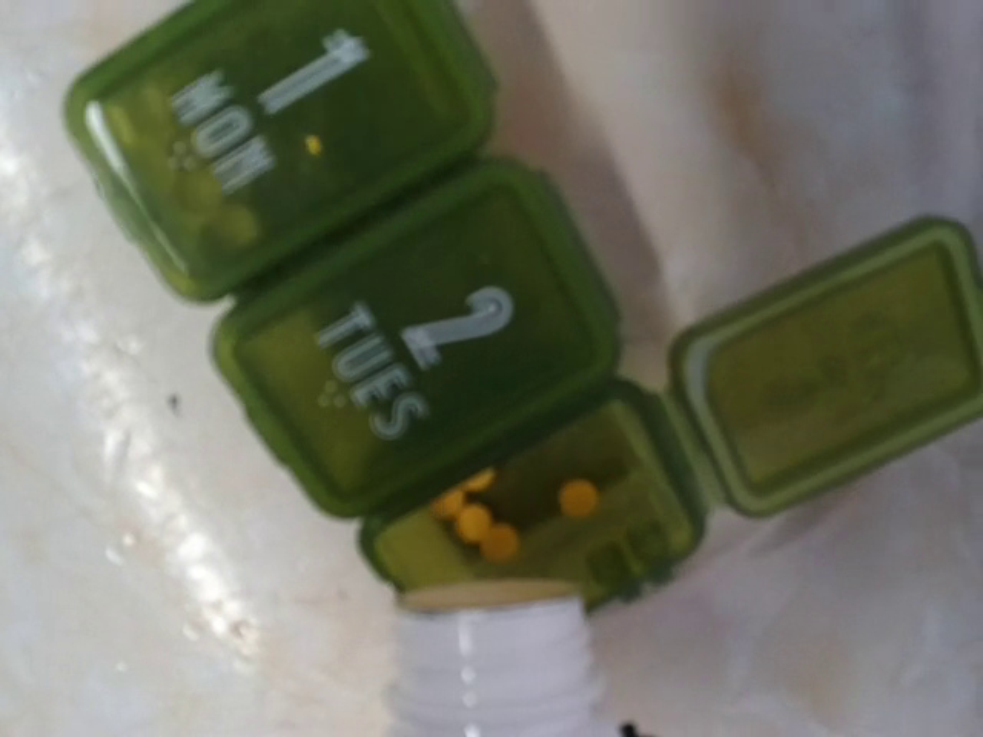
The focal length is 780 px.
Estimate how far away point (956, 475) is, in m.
0.13
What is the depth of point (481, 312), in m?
0.08
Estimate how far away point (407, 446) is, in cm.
8.7
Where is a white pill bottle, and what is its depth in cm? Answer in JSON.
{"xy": [496, 653], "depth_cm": 8.0}
